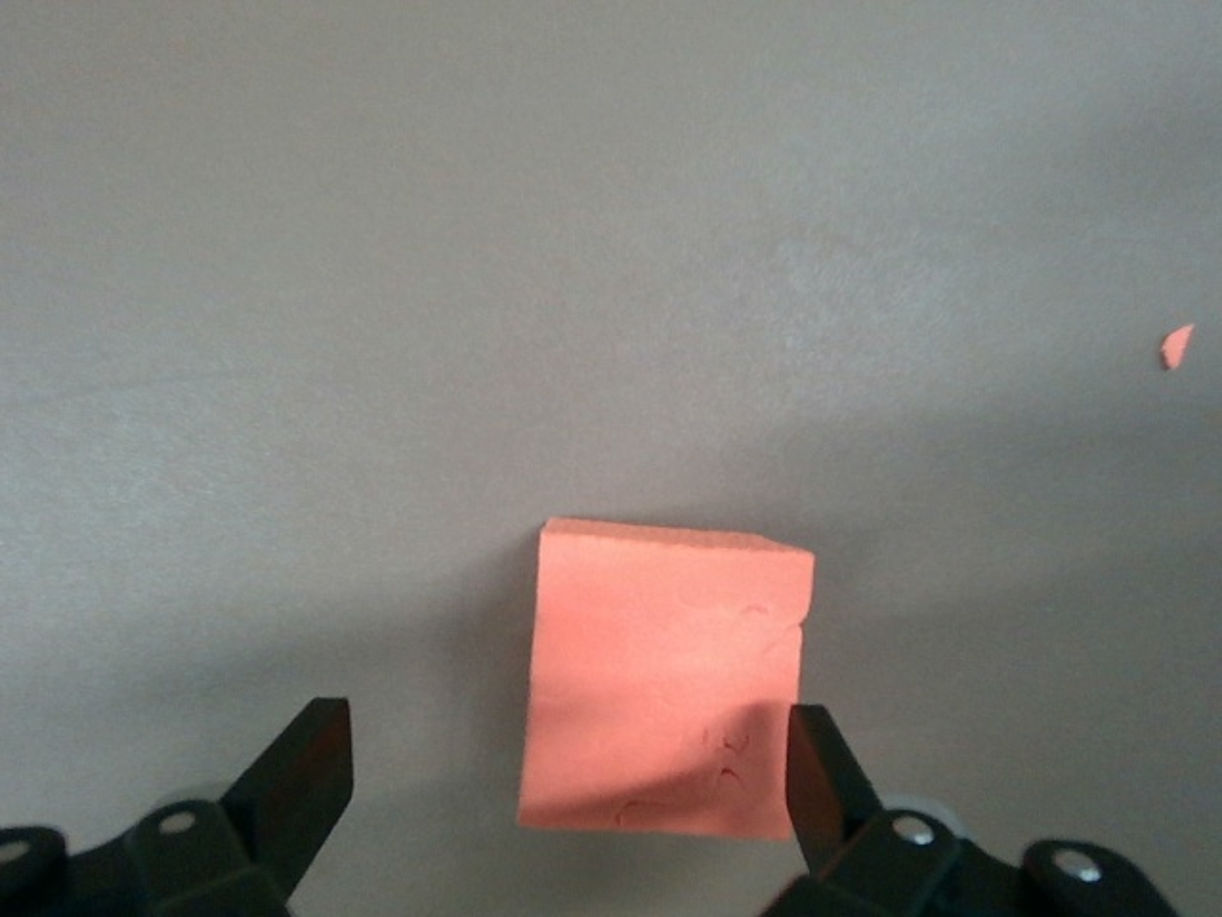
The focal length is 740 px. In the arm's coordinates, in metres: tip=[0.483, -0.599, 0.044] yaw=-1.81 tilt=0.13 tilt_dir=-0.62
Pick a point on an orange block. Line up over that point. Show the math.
Orange block: pixel (669, 629)
Going straight down, the gripper lands at: (570, 746)
Error right in the picture ≈ 0.021 m
Error up in the picture ≈ 0.029 m
Picture right, in the arm's axes = (cos(yaw), sin(yaw)) = (cos(-1.81), sin(-1.81)) = (-0.237, -0.972)
Picture up, in the arm's axes = (-sin(yaw), cos(yaw)) = (0.972, -0.237)
Move = error right · picture right + error up · picture up = 0.021 · (-0.237, -0.972) + 0.029 · (0.972, -0.237) = (0.023, -0.027) m
New position = tip + move = (0.483, -0.599) + (0.023, -0.027) = (0.506, -0.626) m
Distance to move = √(0.023² + (-0.027)²) = 0.035 m
Lined up already (within 0.02 m)? 0.035 ≥ 0.02, so no
